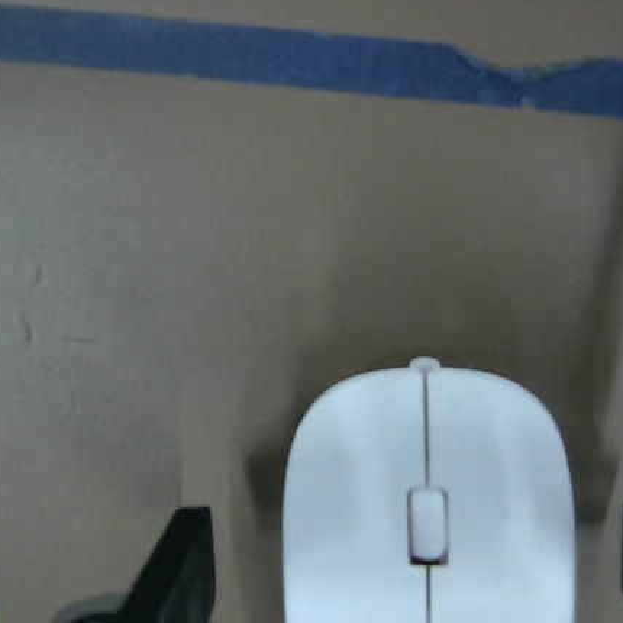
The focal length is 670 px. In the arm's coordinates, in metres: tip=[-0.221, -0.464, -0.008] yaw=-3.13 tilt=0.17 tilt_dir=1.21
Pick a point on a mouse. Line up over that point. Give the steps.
Mouse: pixel (429, 491)
Spot straight below the gripper: (414, 522)
Error right in the picture ≈ 0.002 m
Error up in the picture ≈ 0.026 m
Picture right, in the arm's axes = (cos(yaw), sin(yaw)) = (cos(-3.13), sin(-3.13)) = (-1.000, -0.012)
Picture up, in the arm's axes = (-sin(yaw), cos(yaw)) = (0.012, -1.000)
Move = error right × picture right + error up × picture up = 0.002 × (-1.000, -0.012) + 0.026 × (0.012, -1.000) = (-0.002, -0.026) m
Target = tip + move = (-0.221, -0.464) + (-0.002, -0.026) = (-0.223, -0.490) m
Distance to move = √((-0.002)² + (-0.026)²) = 0.026 m
Lined up to begin with (within 0.02 m)? 0.026 ≥ 0.02, so no
